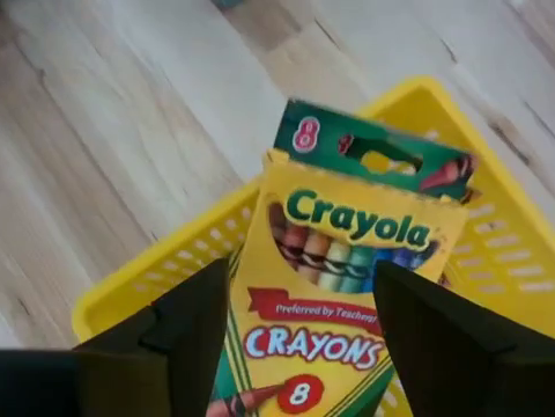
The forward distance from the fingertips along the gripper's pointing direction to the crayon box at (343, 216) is 0.5in.
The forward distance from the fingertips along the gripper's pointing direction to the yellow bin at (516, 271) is 1.4in.
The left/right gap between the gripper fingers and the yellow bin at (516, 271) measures 3.5in to the right.
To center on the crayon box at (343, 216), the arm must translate right.
